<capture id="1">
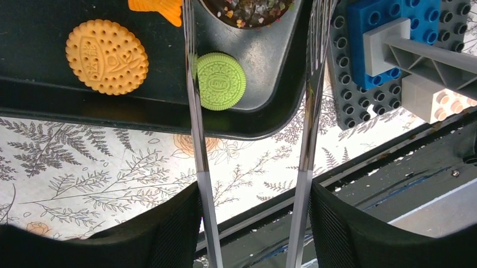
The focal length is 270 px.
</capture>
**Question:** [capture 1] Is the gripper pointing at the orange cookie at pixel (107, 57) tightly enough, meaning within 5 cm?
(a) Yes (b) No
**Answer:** (b)

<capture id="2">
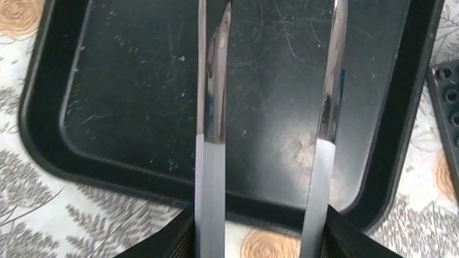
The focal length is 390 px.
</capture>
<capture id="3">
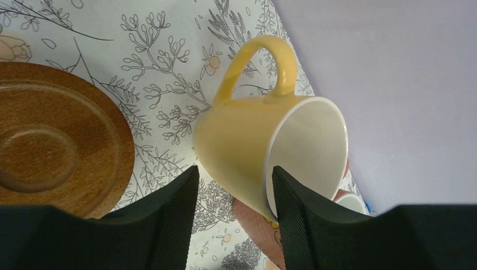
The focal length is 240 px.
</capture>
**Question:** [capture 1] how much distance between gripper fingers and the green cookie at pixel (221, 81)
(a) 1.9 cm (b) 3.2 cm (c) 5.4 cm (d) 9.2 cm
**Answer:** (d)

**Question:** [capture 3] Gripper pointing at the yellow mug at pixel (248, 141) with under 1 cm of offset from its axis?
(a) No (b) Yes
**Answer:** (a)

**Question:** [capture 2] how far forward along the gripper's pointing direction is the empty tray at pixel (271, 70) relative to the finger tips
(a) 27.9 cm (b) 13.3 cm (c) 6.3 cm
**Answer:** (b)

